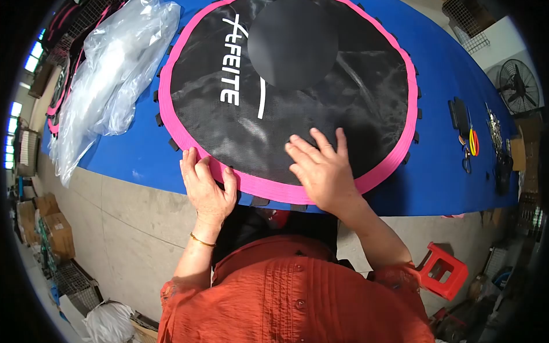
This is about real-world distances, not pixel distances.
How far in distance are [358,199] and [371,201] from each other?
0.425ft

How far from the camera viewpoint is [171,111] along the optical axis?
0.355 metres

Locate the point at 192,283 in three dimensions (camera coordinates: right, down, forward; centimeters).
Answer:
(-17.5, 23.6, 29.1)

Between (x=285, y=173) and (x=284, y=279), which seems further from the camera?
(x=285, y=173)

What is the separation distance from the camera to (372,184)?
1.126 feet

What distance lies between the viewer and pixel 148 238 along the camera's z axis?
107.0cm

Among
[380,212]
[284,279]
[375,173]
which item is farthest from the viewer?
[380,212]

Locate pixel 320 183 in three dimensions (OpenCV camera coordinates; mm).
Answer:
(79, 21, 300)

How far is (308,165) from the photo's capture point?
0.317 m

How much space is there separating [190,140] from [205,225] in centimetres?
18.5

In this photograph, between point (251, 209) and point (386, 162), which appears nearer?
point (386, 162)

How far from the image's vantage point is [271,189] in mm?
359

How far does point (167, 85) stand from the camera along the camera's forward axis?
0.355 m

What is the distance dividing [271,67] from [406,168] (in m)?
0.411

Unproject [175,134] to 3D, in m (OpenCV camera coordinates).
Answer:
(-0.224, -0.083, 0.354)

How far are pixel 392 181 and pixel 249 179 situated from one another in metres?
0.334

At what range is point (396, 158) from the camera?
0.348 m

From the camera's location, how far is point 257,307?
0.177m

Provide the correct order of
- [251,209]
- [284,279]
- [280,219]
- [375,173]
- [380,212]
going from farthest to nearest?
[280,219] → [251,209] → [380,212] → [375,173] → [284,279]

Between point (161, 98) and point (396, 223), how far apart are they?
1.588 meters

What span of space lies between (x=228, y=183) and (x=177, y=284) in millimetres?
245

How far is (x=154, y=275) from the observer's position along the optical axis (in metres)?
1.117

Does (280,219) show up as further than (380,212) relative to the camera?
Yes
